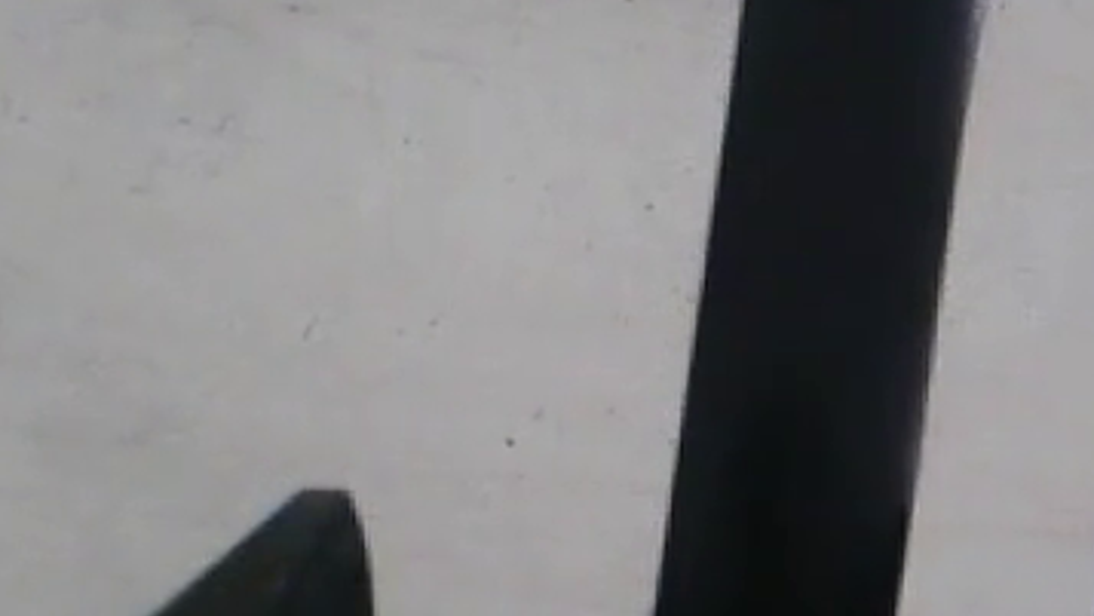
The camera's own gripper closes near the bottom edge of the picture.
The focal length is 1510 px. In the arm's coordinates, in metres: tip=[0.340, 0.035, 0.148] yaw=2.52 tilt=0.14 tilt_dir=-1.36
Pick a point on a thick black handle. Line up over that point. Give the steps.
Thick black handle: at (810, 439)
Spot straight below the gripper: (736, 590)
Error right in the picture ~ 0.006 m
Error up in the picture ~ 0.018 m
Picture right, in the arm's axes = (cos(yaw), sin(yaw)) = (cos(2.52), sin(2.52)) = (-0.813, 0.582)
Picture up, in the arm's axes = (-sin(yaw), cos(yaw)) = (-0.582, -0.813)
Move = error right * picture right + error up * picture up = 0.006 * (-0.813, 0.582) + 0.018 * (-0.582, -0.813) = (-0.015, -0.011) m
Target = tip + move = (0.340, 0.035) + (-0.015, -0.011) = (0.325, 0.024) m
Distance to move = sqrt((-0.015)**2 + (-0.011)**2) = 0.019 m
Already lined up (within 0.02 m)? 0.019 < 0.02, so yes
